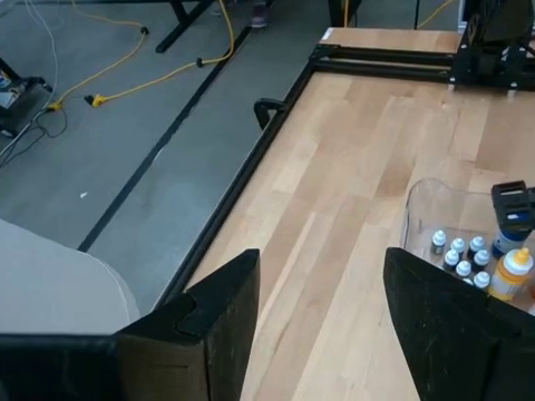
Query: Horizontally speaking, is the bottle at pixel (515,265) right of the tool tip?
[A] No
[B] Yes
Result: B
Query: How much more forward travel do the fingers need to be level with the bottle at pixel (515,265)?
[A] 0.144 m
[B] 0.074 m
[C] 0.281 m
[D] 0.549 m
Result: C
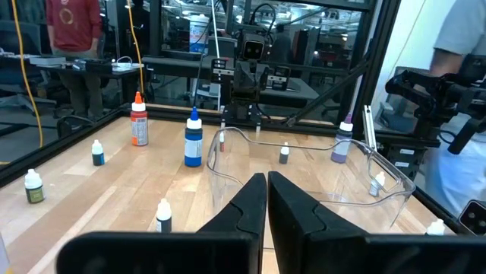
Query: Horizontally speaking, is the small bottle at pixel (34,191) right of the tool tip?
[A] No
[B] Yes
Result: A
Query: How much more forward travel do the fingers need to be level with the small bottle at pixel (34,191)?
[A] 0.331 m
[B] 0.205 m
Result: B
